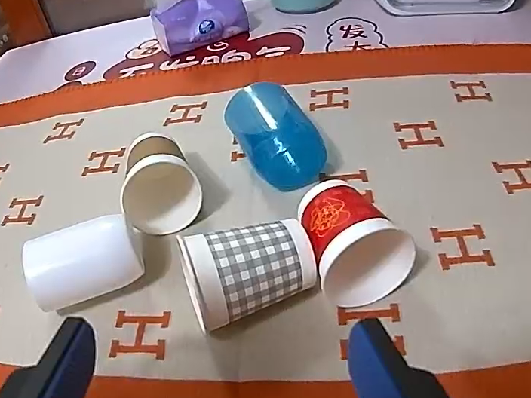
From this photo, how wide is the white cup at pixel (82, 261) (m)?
About 0.061 meters.
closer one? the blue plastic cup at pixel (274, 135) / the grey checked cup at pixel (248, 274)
The grey checked cup.
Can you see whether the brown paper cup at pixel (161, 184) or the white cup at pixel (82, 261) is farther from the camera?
The brown paper cup.
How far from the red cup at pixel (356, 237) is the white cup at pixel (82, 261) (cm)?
About 20.6 centimeters.
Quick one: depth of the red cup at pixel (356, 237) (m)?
About 0.283 meters.
